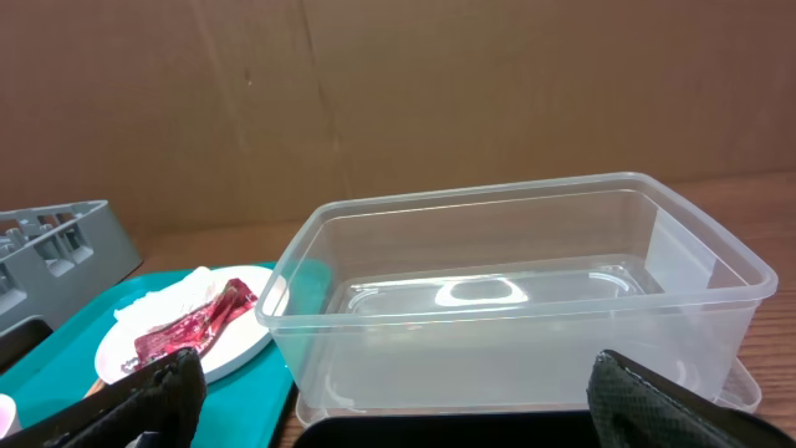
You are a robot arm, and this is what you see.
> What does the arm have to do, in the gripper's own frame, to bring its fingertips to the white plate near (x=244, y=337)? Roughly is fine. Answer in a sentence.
You'd move 148 millimetres left, 193 millimetres down and 236 millimetres forward.
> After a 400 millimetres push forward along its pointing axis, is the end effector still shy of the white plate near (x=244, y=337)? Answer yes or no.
No.
